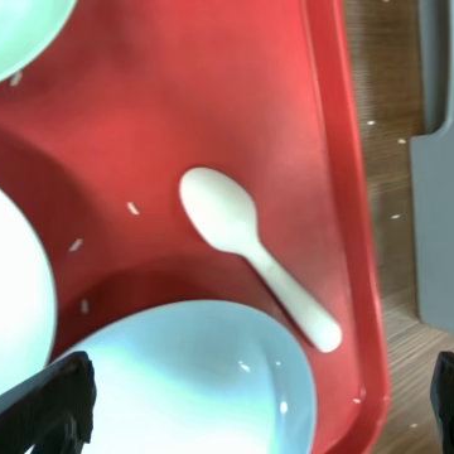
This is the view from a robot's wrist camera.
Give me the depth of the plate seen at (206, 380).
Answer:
23.3 cm.
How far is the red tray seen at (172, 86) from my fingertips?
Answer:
14.9 cm.
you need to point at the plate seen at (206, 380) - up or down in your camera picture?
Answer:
Down.
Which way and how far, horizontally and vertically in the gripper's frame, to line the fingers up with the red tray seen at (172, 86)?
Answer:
Left by 4.5 cm, up by 4.7 cm.
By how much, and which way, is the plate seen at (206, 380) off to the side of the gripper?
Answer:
Left by 3.4 cm.
